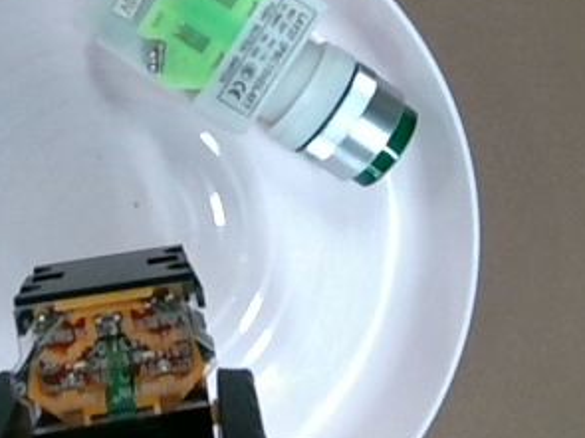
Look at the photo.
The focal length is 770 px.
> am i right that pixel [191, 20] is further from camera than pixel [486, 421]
No.
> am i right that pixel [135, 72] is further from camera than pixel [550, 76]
No.
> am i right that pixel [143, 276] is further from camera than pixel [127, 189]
No.
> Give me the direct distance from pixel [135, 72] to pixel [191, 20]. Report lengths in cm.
3.0
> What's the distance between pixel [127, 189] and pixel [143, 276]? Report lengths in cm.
5.8
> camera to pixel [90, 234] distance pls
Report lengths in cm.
19.6
